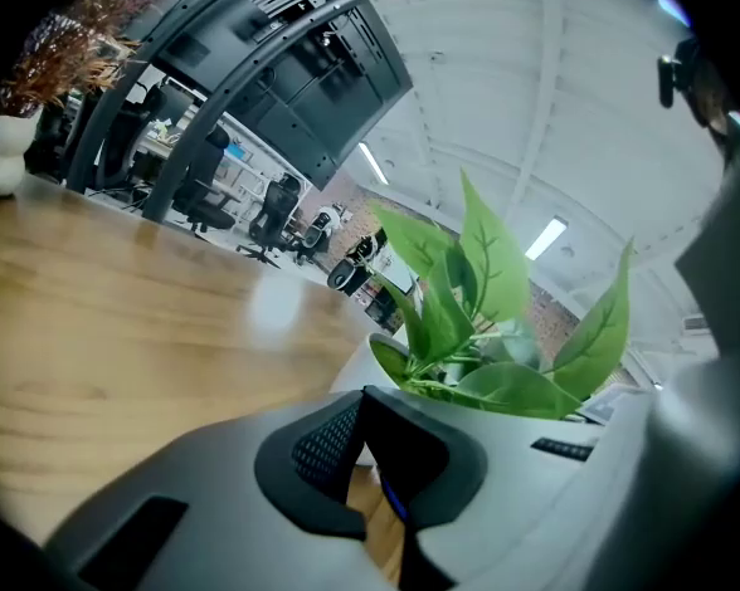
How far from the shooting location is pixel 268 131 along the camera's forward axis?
38.0 centimetres

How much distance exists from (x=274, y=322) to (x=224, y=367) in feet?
0.346

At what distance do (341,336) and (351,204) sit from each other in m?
4.540

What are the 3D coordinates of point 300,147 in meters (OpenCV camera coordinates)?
(-0.206, -0.450, 0.471)

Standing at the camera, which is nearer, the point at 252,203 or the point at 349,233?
the point at 252,203

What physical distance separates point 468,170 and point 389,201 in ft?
6.503

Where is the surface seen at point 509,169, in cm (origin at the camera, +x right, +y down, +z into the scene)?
(177.4, -160.1, 186.8)

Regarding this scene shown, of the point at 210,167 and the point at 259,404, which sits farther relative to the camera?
the point at 210,167

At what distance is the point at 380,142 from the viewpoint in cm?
291.4

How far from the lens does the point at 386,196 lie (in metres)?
4.076

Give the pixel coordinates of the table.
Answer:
[107, 320]

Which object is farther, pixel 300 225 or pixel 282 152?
pixel 300 225

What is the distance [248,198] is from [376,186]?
2918 mm

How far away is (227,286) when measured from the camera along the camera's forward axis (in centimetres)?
21.2

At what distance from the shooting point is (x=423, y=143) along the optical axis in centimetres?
233.5

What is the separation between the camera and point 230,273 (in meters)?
0.241

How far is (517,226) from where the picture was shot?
2.617 meters

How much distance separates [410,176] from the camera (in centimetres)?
337.0
